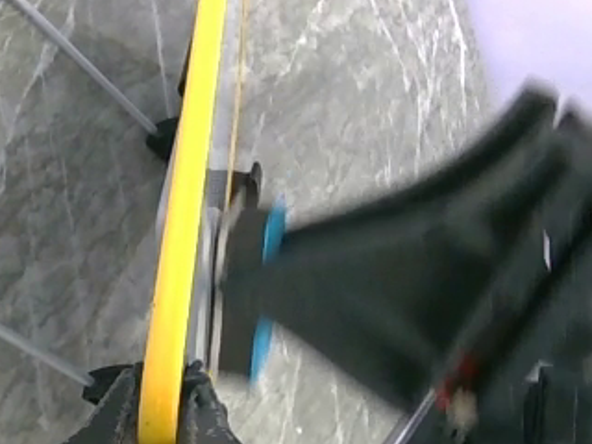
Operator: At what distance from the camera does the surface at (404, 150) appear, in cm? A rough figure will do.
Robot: About 61 centimetres.
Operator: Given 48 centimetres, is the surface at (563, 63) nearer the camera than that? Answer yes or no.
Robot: No.
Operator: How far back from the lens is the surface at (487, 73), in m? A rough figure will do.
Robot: About 0.75 metres.
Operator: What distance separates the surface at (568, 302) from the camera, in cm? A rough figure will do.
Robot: About 21 centimetres.
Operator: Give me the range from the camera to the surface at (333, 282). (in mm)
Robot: About 239 millimetres.
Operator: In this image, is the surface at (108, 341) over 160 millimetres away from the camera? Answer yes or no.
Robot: Yes.
